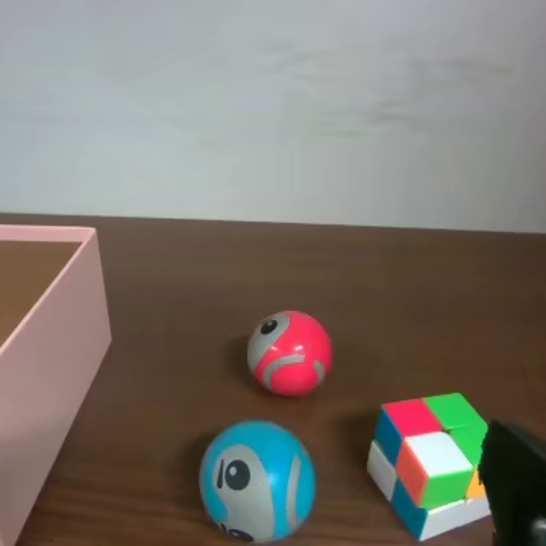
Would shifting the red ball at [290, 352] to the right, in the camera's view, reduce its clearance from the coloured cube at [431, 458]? Yes.
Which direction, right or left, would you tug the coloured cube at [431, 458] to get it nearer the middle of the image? Left.
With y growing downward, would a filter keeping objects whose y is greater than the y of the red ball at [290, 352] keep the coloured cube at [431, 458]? Yes.
